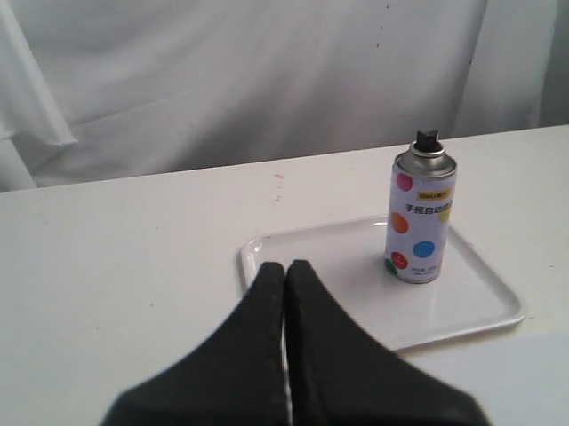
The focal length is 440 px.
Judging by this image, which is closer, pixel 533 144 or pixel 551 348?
pixel 551 348

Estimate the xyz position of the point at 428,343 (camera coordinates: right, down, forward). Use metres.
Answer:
(0.135, 0.138, 0.406)

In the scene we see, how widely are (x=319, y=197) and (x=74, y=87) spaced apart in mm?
472

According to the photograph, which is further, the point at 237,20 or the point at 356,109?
the point at 356,109

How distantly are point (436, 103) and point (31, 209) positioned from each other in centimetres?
75.0

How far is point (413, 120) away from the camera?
90.1cm

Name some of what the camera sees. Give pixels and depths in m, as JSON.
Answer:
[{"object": "spray can", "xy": [422, 222], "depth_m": 0.435}, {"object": "white rimmed tray", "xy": [470, 298], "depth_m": 0.454}]

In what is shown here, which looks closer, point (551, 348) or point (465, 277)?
point (551, 348)

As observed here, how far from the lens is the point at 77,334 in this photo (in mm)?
443

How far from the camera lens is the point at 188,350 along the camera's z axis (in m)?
0.419

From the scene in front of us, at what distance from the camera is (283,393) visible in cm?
5.8

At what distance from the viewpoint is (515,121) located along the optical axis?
917 mm

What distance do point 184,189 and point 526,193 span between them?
0.494 metres

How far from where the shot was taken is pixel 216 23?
0.749 metres

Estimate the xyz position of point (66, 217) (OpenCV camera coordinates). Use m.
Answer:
(-0.305, 0.035, 0.621)

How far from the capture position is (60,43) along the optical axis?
72.3 cm

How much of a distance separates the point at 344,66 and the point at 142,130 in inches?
15.56

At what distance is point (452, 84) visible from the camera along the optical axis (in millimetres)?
877
